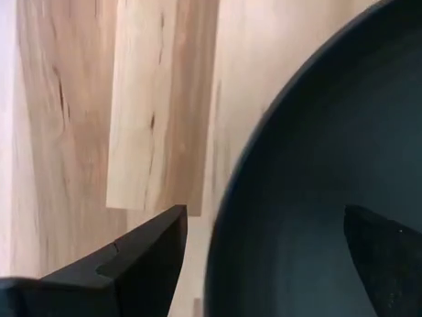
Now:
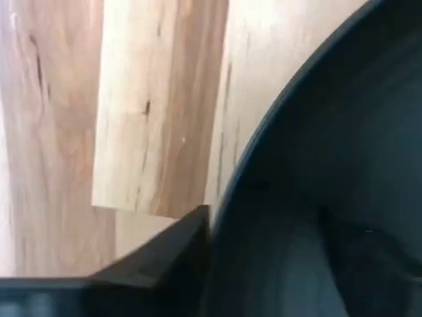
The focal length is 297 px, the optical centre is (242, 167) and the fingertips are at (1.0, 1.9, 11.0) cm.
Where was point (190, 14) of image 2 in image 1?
[185, 45]
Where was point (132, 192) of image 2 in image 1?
[140, 195]
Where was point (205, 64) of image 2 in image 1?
[199, 82]
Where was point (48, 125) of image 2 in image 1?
[67, 139]
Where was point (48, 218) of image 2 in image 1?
[69, 220]
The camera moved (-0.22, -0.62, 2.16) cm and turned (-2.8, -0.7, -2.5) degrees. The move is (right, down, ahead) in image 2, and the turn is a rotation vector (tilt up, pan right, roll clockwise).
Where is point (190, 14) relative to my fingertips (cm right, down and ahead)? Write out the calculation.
Match in image 1: (185, 45)
Lens distortion: small
Without the rotation = (185, 45) rotated by (2.8, 0.7, 2.5) degrees = (193, 26)
Parallax in y = 26 - 14 = 12 px
Pixels from centre = 26 - 167 = -141 px
Depth = (focal length × move down - pixels from centre × move ahead) / parallax = (297 × (-0.62) - (-141) × 2.16) / 12 = (-184.14 - (-304.56)) / 12 = 120.42 / 12 = 10.0 cm
Right of the camera = (x - centre x) × depth / focal length = (190 - 242) × 10.0 / 297 = -1.8 cm
Down from the camera = (y - centre y) × depth / focal length = (14 - 167) × 10.0 / 297 = -5.2 cm
From the fingertips = (right, down, depth) - fingertips = (-1.8, -5.2, 10.0) - (1.0, 1.9, 11.0) = (-2.8, -7.1, -1.0) cm
Is that point where the fingertips would close? no
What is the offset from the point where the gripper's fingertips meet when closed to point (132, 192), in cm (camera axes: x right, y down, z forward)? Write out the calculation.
Match in image 1: (140, 195)
Lens distortion: small
Without the rotation = (140, 195) rotated by (2.8, 0.7, 2.5) degrees = (144, 176)
Parallax in y = 176 - 192 = -16 px
Pixels from centre = 176 - 167 = 9 px
Depth = (focal length × move down - pixels from centre × move ahead) / parallax = (297 × (-0.62) - 9 × 2.16) / (-16) = (-184.14 - 19.44) / (-16) = -203.58 / (-16) = 12.7 cm
Right of the camera = (x - centre x) × depth / focal length = (132 - 242) × 12.7 / 297 = -4.7 cm
Down from the camera = (y - centre y) × depth / focal length = (192 - 167) × 12.7 / 297 = 1.1 cm
From the fingertips = (right, down, depth) - fingertips = (-4.7, 1.1, 12.7) - (1.0, 1.9, 11.0) = (-5.7, -0.8, 1.7) cm
Is that point where the fingertips would close? no
